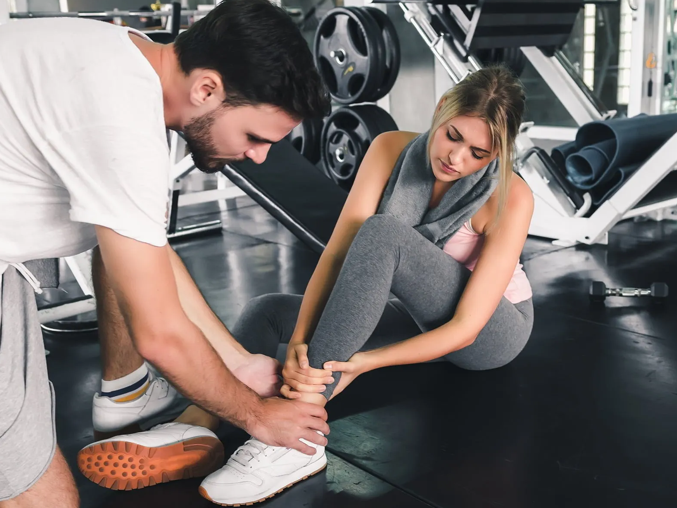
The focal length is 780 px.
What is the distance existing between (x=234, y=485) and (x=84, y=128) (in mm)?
715

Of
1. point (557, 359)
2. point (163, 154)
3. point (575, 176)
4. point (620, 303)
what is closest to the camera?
point (163, 154)

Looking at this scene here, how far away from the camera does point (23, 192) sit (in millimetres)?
1116

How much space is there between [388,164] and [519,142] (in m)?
1.49

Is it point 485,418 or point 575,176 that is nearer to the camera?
point 485,418

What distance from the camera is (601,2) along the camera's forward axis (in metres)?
3.98

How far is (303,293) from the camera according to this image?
2.70 meters

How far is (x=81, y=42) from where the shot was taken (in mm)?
1054

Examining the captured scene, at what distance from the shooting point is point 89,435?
5.64ft

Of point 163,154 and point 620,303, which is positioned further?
point 620,303

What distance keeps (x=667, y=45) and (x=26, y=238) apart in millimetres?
4748

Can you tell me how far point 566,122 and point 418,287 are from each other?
4250 millimetres

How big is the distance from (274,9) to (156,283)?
1.41 ft

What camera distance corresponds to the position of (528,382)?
187 cm

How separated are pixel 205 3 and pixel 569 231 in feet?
26.3

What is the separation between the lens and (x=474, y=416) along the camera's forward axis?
1717 mm

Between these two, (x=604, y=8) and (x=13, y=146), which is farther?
(x=604, y=8)

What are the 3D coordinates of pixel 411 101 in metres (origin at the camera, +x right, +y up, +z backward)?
(0.47, 0.96, -4.95)

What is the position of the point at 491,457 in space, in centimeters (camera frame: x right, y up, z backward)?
(31, -41, -153)

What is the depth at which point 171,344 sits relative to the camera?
1.13 meters

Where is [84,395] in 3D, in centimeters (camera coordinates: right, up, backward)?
(-63, -35, -194)

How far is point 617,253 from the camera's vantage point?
3022mm

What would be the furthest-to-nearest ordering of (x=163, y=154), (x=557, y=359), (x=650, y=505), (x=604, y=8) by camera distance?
(x=604, y=8) > (x=557, y=359) > (x=650, y=505) > (x=163, y=154)
